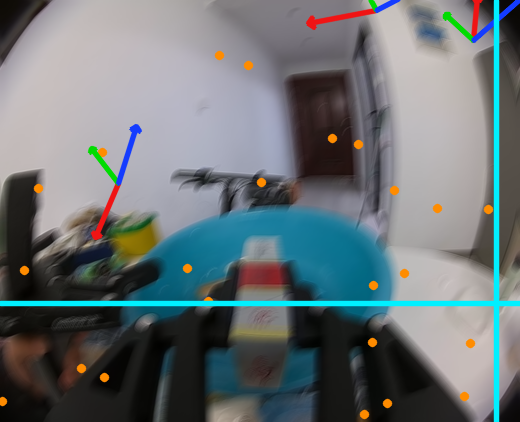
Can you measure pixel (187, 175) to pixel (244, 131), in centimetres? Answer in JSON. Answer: {"value_cm": 119.9}
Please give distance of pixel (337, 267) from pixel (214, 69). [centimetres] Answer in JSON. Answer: {"value_cm": 163.2}
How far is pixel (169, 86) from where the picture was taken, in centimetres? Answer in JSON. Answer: {"value_cm": 87.5}
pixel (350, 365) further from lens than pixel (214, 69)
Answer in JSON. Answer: {"value": false}
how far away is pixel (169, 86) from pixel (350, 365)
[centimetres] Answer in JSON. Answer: {"value_cm": 127.5}
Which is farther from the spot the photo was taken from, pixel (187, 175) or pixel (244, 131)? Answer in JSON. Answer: {"value": "pixel (244, 131)"}
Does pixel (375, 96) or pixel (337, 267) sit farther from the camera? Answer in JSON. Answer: {"value": "pixel (375, 96)"}
